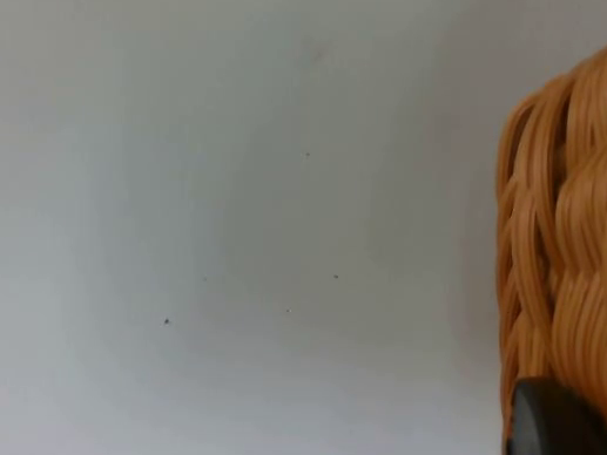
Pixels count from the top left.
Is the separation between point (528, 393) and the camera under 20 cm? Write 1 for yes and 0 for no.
1

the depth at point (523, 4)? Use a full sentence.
The z-distance from the camera to point (523, 4) is 25.9 cm.

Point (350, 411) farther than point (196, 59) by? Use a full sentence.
The camera's distance to point (350, 411) is greater than its distance to point (196, 59) by 3.3 cm.

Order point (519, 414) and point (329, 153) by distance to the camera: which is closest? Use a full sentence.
Looking at point (519, 414) and point (329, 153), the camera sits closer to point (519, 414).

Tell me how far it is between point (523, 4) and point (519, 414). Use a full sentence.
Point (523, 4) and point (519, 414) are 17.7 cm apart.

